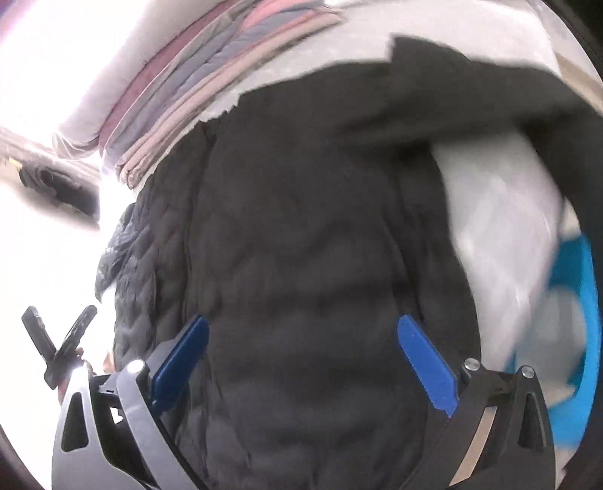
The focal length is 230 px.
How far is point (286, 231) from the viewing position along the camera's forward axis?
24.2 centimetres

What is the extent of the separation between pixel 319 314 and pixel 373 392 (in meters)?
0.083

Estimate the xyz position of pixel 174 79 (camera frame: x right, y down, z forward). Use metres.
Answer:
(-0.355, -0.476, 0.430)

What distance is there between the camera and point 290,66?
403 millimetres

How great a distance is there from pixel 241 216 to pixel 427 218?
214mm

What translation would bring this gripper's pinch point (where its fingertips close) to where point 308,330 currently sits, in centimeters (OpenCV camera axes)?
(0.3, 3.1, 6.5)

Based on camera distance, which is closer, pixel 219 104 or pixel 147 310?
pixel 147 310

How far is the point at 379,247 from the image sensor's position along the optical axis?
193 millimetres

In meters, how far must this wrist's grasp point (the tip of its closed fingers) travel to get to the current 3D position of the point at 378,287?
0.082

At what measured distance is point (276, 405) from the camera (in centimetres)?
17.7

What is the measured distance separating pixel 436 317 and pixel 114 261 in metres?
0.695

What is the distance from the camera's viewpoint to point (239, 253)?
0.865 feet

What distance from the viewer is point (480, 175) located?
18.4 centimetres

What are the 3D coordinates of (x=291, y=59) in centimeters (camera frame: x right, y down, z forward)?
(-2.9, -46.4, 41.5)

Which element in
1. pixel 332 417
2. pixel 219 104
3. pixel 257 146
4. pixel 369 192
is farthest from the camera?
pixel 219 104

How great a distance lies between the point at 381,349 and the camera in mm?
168

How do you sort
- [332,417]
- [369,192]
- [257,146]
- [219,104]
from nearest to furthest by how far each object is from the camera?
[332,417], [369,192], [257,146], [219,104]

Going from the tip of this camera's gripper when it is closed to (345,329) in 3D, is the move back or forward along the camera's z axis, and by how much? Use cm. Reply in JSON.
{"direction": "forward", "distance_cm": 5.4}

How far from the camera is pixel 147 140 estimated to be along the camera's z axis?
1.750ft

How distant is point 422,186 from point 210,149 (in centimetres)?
38.4

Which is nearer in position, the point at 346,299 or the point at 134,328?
the point at 346,299

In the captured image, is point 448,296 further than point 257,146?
No

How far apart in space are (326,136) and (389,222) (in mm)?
140

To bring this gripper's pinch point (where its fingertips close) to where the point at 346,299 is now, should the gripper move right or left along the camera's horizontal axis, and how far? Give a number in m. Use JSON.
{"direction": "right", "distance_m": 0.035}

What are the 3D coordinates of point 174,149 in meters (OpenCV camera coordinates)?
(-0.318, -0.254, 0.467)

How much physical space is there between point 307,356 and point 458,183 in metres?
0.225

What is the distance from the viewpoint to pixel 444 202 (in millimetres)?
191
